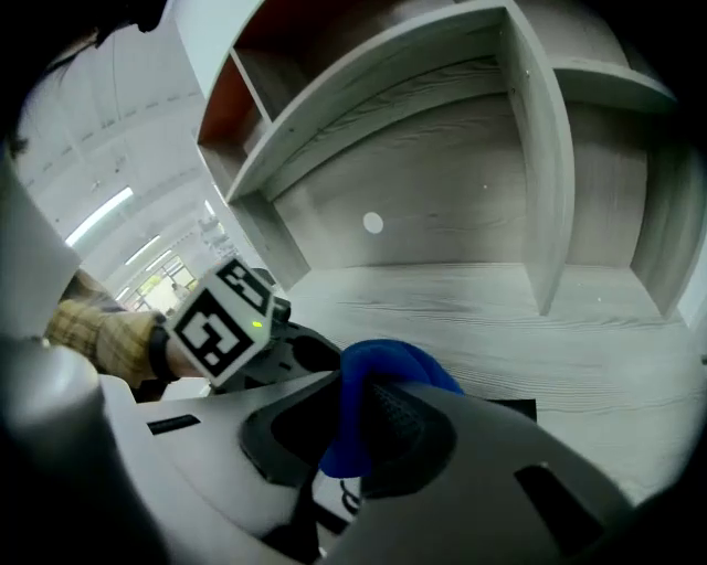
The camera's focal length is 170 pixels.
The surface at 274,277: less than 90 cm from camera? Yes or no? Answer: Yes
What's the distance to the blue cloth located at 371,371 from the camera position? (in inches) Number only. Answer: 3.5
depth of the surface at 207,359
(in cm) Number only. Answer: 8.8
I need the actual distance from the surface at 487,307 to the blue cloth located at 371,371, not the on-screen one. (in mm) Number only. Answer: 209
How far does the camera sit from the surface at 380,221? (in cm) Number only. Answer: 34.7
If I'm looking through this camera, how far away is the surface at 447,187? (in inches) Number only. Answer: 9.1
